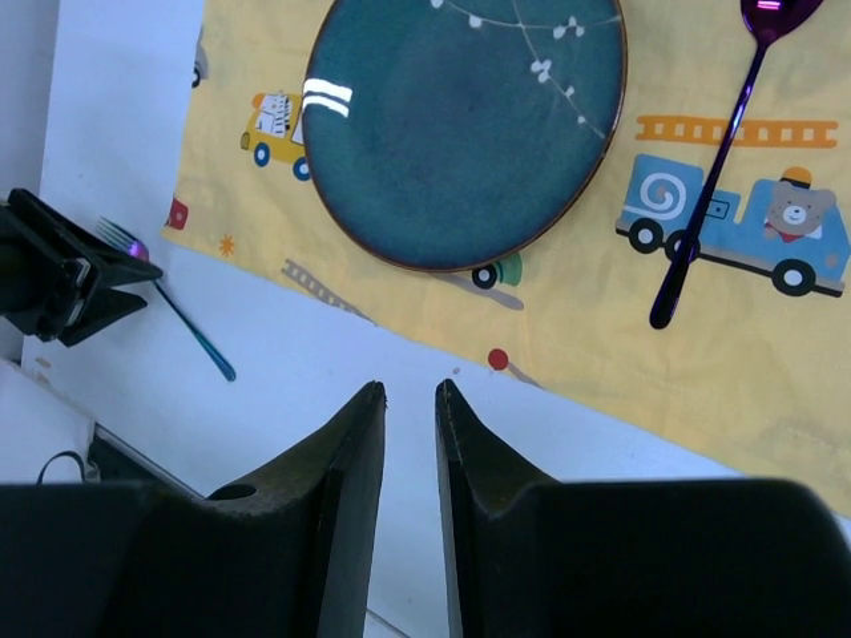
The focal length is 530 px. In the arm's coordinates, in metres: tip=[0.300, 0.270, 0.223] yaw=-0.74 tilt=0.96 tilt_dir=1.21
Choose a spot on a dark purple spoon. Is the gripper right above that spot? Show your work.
Dark purple spoon: pixel (769, 19)
Where the gripper would land: (571, 351)
Error right in the picture ≈ 0.103 m
Error up in the picture ≈ 0.169 m
Picture right, in the arm's axes = (cos(yaw), sin(yaw)) = (cos(-0.74), sin(-0.74)) = (0.738, -0.674)
Picture up, in the arm's axes = (-sin(yaw), cos(yaw)) = (0.674, 0.738)
Move = error right × picture right + error up × picture up = 0.103 × (0.738, -0.674) + 0.169 × (0.674, 0.738) = (0.190, 0.055) m
Target = tip + move = (0.300, 0.270) + (0.190, 0.055) = (0.490, 0.325) m
Distance to move = √(0.190² + 0.055²) = 0.198 m
Lined up (within 0.02 m)? 0.198 ≥ 0.02, so no
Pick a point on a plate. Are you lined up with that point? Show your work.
Plate: pixel (459, 116)
Where the gripper would land: (571, 351)
Error right in the picture ≈ -0.065 m
Error up in the picture ≈ 0.149 m
Picture right, in the arm's axes = (cos(yaw), sin(yaw)) = (cos(-0.74), sin(-0.74)) = (0.738, -0.674)
Picture up, in the arm's axes = (-sin(yaw), cos(yaw)) = (0.674, 0.738)
Move = error right × picture right + error up × picture up = -0.065 × (0.738, -0.674) + 0.149 × (0.674, 0.738) = (0.052, 0.154) m
Target = tip + move = (0.300, 0.270) + (0.052, 0.154) = (0.352, 0.424) m
Distance to move = √(0.052² + 0.154²) = 0.163 m
Lined up (within 0.02 m)? 0.163 ≥ 0.02, so no
